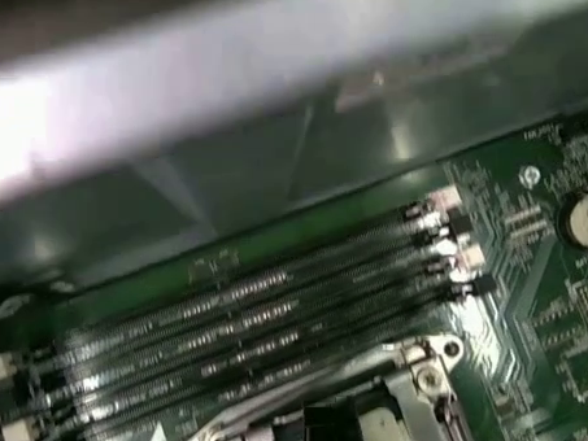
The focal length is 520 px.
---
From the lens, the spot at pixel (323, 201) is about 179 mm away.
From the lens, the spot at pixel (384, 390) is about 169 mm away.
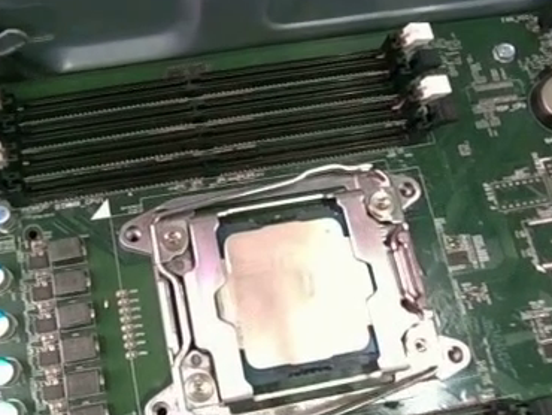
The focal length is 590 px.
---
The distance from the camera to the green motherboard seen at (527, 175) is 220 mm.
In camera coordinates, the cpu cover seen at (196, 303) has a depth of 181 mm.
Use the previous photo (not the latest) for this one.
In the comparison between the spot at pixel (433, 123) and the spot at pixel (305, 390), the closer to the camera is the spot at pixel (433, 123).
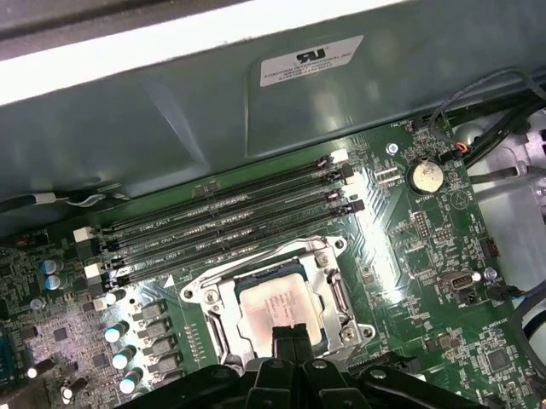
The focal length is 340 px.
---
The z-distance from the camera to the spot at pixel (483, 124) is 237 mm.
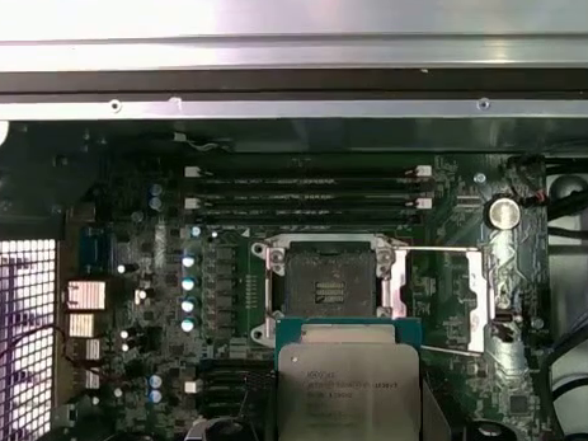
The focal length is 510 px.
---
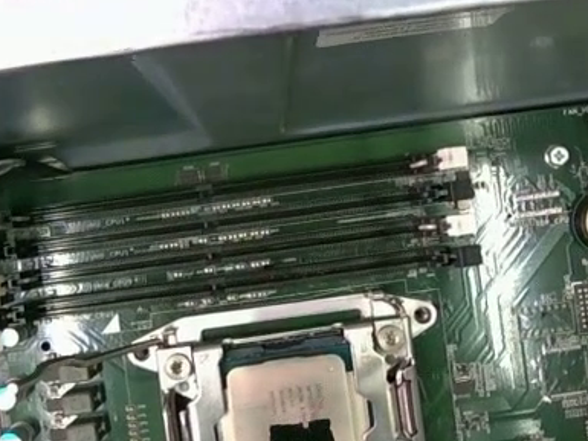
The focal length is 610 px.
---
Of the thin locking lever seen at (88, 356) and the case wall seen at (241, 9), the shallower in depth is the case wall.
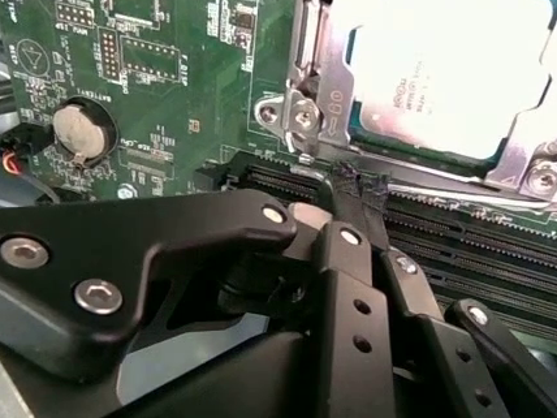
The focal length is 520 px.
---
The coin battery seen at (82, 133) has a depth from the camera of 183 mm.
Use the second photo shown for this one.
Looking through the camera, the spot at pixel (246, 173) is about 202 mm away.
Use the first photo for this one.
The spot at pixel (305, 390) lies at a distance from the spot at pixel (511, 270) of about 85 mm.
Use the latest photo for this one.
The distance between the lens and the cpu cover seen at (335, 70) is 141 mm.
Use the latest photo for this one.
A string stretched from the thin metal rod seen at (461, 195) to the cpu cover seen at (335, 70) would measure 53 mm.
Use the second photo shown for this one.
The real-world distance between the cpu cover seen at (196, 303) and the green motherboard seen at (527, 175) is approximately 125 mm.
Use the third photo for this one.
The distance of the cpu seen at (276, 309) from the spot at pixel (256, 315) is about 12 mm.
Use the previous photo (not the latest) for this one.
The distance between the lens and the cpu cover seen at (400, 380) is 198 mm.
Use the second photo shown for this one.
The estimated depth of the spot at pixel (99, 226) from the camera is 188 mm.
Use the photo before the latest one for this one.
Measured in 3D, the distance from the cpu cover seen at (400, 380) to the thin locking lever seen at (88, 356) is 103 mm.
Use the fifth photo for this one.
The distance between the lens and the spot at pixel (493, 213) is 205 mm.
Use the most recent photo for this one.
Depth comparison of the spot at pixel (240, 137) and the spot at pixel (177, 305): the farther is the spot at pixel (240, 137).
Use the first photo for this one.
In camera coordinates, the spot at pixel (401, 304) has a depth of 177 mm.
